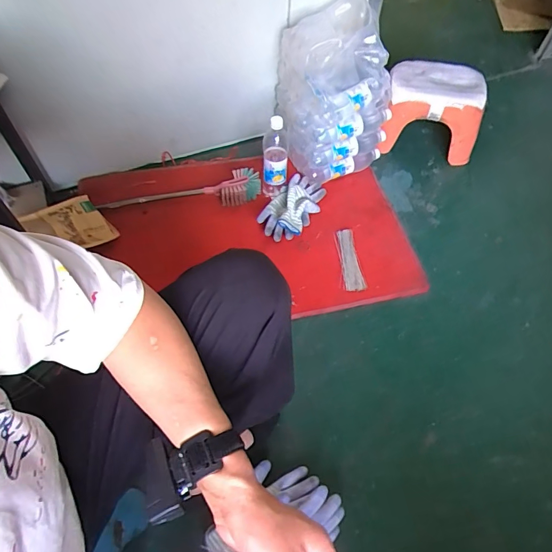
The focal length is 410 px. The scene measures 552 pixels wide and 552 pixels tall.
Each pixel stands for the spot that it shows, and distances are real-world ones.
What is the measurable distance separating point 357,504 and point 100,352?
0.578 meters

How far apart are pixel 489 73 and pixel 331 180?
0.885 meters

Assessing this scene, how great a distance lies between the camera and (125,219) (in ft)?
3.730

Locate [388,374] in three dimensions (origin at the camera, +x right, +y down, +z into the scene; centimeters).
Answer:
(24.5, 21.6, 88.6)

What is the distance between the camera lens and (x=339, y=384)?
0.880 m

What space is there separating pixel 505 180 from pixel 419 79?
1.307 feet

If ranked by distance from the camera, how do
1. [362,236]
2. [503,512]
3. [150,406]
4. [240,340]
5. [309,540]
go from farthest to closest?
[362,236] → [503,512] → [240,340] → [150,406] → [309,540]

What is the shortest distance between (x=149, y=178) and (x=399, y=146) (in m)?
0.791

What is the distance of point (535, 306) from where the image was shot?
967 mm

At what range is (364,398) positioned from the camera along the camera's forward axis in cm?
85.3

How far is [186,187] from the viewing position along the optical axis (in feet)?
3.926

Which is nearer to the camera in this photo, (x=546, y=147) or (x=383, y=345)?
(x=383, y=345)

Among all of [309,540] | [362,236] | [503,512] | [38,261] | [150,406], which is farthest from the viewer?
[362,236]

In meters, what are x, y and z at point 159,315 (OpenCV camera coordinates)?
(-0.119, 0.040, 0.417)

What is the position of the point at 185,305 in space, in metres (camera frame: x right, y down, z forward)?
(-0.103, 0.033, 0.461)

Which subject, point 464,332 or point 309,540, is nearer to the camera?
point 309,540

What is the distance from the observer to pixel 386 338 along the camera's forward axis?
3.065ft

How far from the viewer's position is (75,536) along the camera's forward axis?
15.70 inches

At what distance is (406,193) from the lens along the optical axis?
1200 millimetres

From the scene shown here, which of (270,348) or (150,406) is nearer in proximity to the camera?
(150,406)

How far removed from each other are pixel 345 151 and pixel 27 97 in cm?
92.2

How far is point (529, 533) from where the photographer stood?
719 mm

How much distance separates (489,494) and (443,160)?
0.923m
